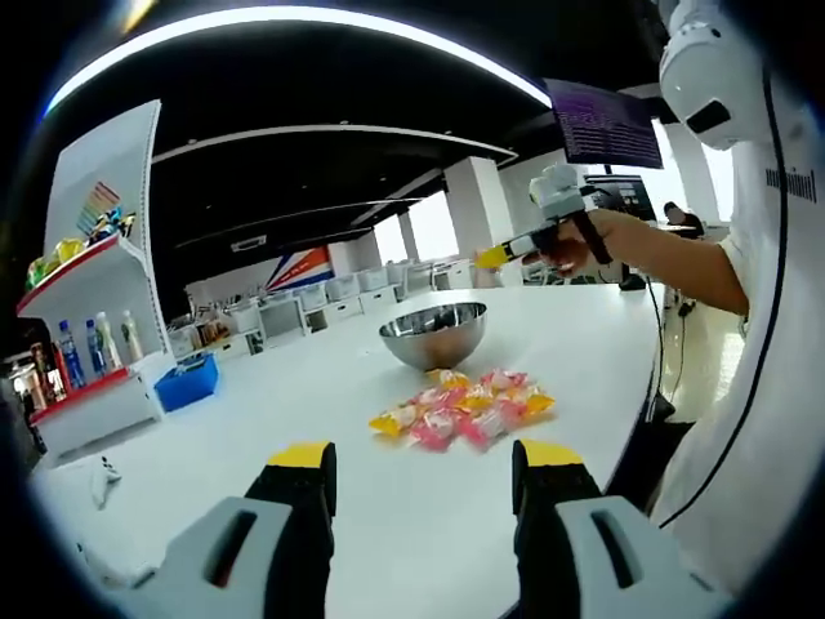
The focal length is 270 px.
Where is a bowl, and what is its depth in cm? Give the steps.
Pixel: (433, 338)
Endpoints: (384, 343), (484, 332)
Size in pixels = sqrt((484 - 384)**2 + (343 - 332)**2) = 101 px
Real size ~ 16.4 cm
Depth = focal length * real size / size in pixels = 270 * 16.4 / 101 = 43.8 cm
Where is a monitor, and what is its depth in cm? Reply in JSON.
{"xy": [606, 125], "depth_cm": 67.9}
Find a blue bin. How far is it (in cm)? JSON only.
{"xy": [196, 383], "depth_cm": 55.3}
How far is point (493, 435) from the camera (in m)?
0.26
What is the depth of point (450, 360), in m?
0.43
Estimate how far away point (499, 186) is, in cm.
436.7
